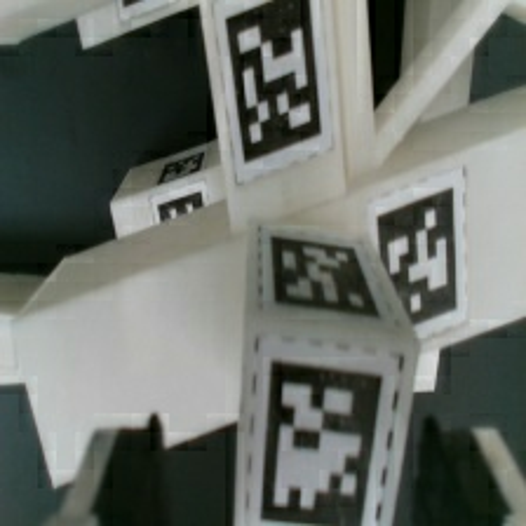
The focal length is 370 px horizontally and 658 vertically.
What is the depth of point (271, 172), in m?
0.098
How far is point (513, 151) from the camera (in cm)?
9.8
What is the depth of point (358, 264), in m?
0.086
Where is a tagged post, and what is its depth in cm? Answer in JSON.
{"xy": [318, 353], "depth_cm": 7.0}
